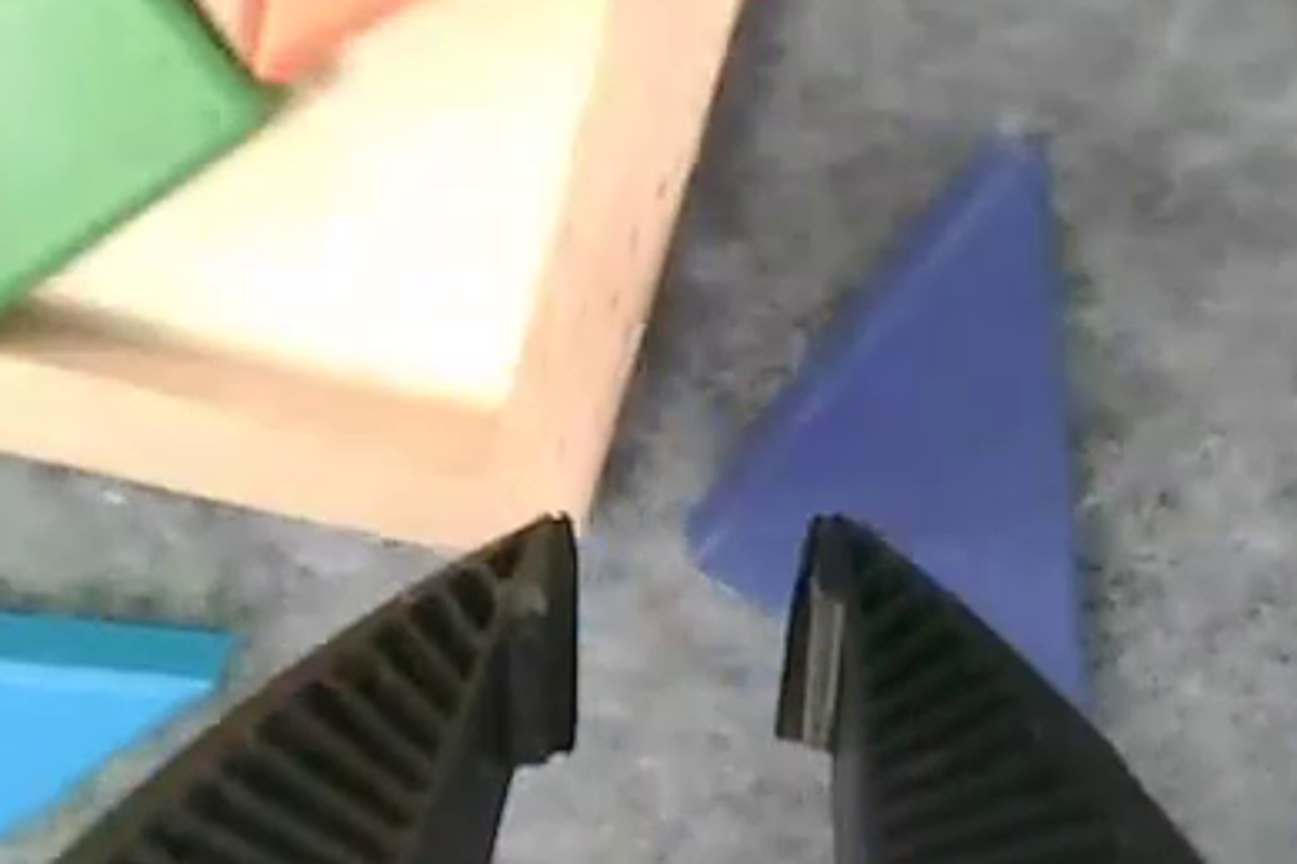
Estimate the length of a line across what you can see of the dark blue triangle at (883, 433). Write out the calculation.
Real span ~ 2.9 cm
Edges: (738, 444), (1067, 421)
Span in the image = sqrt((1067 - 738)**2 + (444 - 421)**2) = 330 px
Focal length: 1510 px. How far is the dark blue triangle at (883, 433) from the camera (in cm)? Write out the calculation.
Distance = focal length * real span / span in the image = 1510 * 2.9 / 330 = 13.3 cm
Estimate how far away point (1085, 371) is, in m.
0.138
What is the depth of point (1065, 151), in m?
0.129
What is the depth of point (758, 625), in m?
0.148
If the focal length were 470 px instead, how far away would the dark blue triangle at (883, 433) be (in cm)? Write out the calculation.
Distance = focal length * real span / span in the image = 470 * 2.9 / 330 = 4.1 cm
